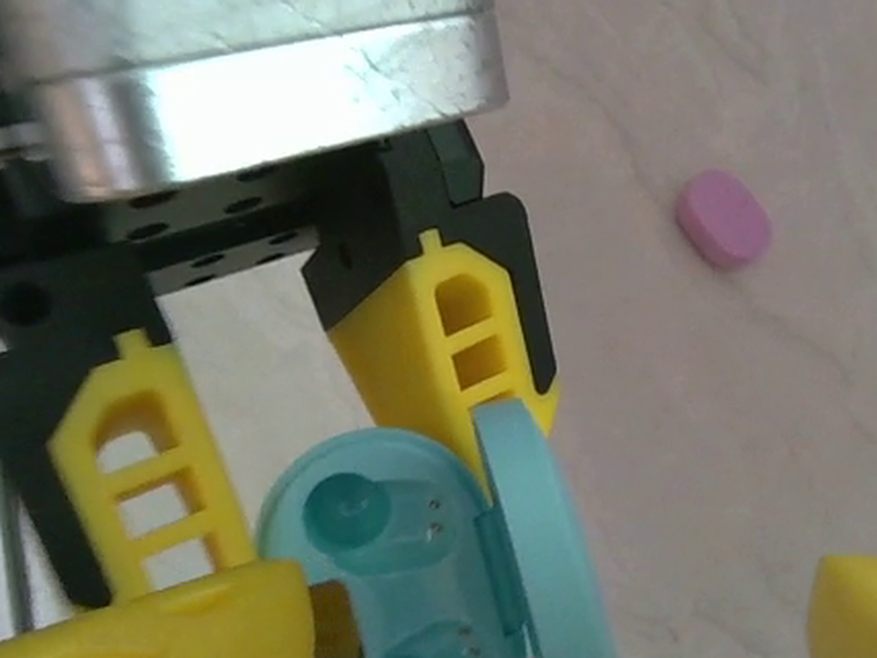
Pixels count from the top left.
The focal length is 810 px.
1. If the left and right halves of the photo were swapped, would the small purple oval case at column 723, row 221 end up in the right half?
no
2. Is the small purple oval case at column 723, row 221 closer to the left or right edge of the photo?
right
